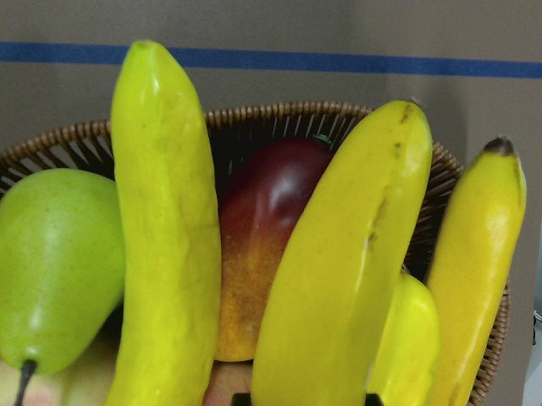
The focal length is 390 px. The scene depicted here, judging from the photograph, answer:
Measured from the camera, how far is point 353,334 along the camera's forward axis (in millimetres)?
118

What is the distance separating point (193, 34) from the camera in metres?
0.219

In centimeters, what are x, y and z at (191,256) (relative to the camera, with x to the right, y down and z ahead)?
(-3.2, 2.2, 15.9)

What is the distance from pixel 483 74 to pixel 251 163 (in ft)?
0.543

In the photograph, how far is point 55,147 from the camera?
7.24 inches

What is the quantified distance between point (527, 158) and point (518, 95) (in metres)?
0.042

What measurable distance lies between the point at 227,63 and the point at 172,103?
8.6 centimetres

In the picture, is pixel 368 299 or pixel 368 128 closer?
pixel 368 299

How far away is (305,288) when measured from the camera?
0.125 meters

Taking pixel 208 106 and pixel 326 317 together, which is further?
pixel 208 106

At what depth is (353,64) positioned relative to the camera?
23.3cm

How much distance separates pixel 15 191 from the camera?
163mm

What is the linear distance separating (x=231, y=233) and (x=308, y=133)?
66 mm

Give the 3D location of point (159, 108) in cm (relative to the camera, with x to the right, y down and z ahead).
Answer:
(-4.2, -3.5, 14.7)

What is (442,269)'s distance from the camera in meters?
0.190

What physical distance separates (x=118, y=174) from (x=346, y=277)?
0.100m

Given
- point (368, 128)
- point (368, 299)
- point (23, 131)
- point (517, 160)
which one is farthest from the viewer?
point (23, 131)

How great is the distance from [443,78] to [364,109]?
3.30 inches

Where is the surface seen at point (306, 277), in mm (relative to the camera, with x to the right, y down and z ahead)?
(11, 24, 126)

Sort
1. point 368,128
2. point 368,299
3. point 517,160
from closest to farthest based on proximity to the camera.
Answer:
point 368,299, point 368,128, point 517,160

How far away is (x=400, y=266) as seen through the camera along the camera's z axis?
0.126m

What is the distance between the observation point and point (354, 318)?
11.7 cm

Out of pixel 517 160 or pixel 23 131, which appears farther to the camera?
pixel 23 131
